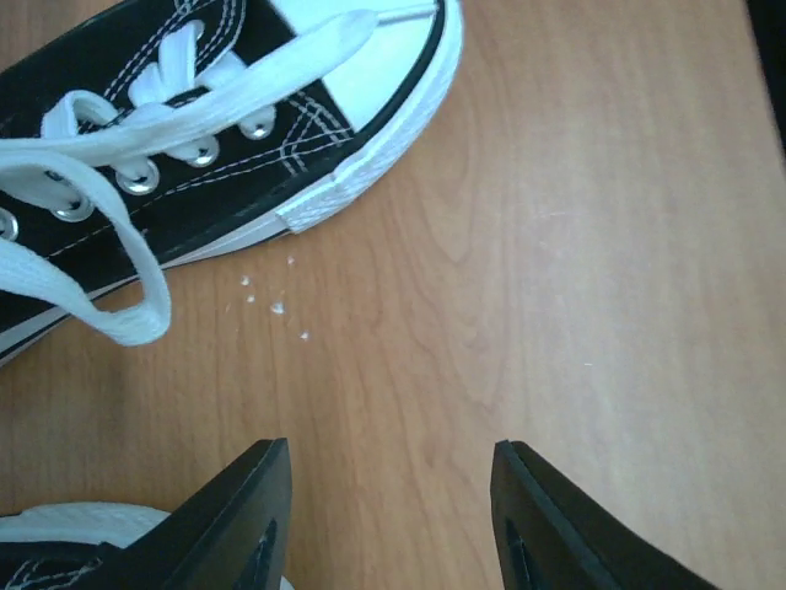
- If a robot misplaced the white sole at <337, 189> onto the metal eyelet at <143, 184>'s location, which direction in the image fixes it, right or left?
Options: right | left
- right
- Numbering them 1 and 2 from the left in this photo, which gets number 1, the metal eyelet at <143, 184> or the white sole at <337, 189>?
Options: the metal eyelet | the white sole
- the metal eyelet
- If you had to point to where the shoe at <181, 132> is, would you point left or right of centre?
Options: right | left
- left
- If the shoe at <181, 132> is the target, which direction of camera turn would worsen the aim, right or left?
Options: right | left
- right
